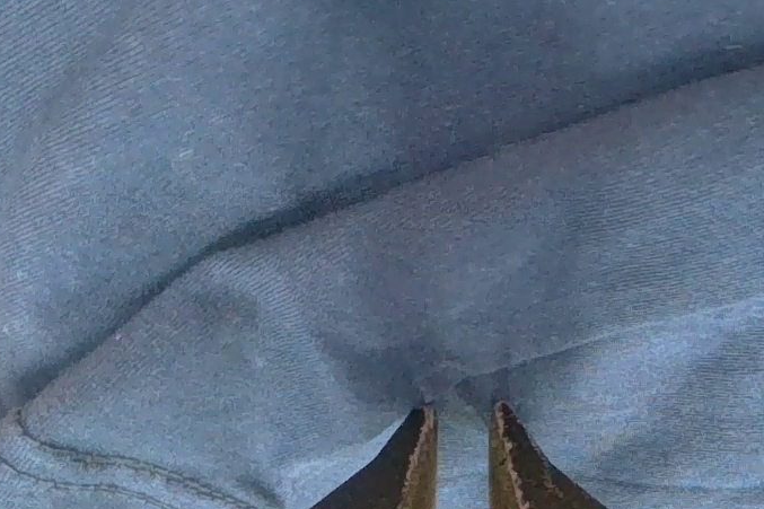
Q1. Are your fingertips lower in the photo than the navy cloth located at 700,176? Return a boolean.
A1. true

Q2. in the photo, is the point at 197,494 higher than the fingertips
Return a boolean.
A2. false

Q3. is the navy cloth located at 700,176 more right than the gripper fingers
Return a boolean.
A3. true

